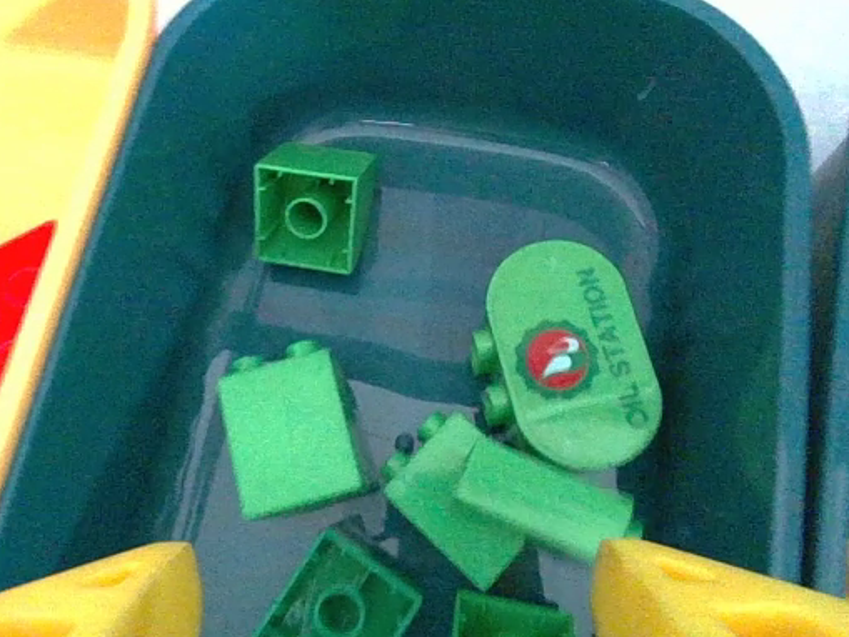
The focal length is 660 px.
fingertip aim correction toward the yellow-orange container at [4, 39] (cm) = 14 to the left; 6 up
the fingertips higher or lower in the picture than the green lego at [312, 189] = lower
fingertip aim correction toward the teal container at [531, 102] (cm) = 4 to the right; 5 up
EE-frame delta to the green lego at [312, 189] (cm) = 2 to the left; 2 up; 13 forward
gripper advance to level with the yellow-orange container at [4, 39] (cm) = 19
